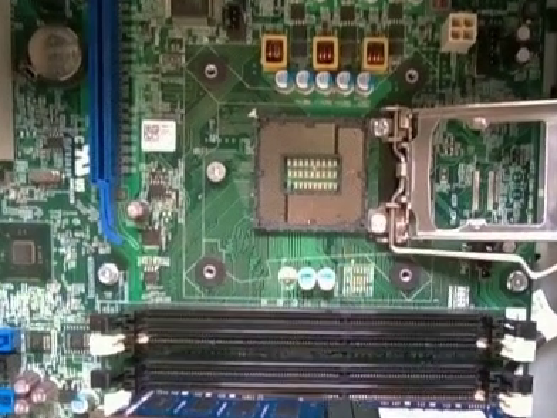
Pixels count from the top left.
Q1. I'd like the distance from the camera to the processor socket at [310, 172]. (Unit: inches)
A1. 8.3 in

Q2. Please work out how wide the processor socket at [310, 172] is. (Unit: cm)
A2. 4.1 cm

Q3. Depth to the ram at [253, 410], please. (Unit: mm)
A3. 201 mm

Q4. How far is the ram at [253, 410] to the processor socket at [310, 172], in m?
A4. 0.090 m

